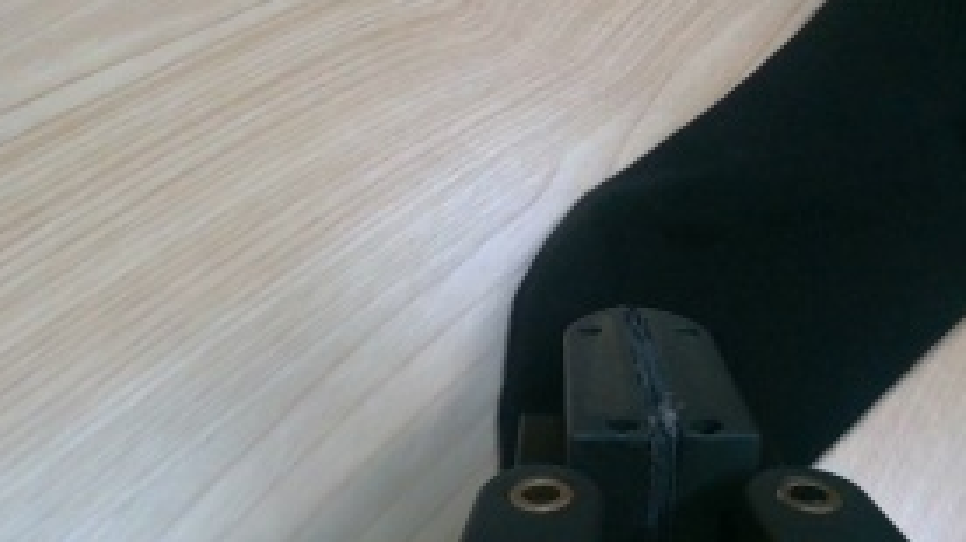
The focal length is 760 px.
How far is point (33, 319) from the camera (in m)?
0.136
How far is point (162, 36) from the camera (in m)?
0.167
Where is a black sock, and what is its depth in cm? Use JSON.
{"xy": [901, 162], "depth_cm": 17.9}
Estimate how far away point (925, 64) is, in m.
0.196
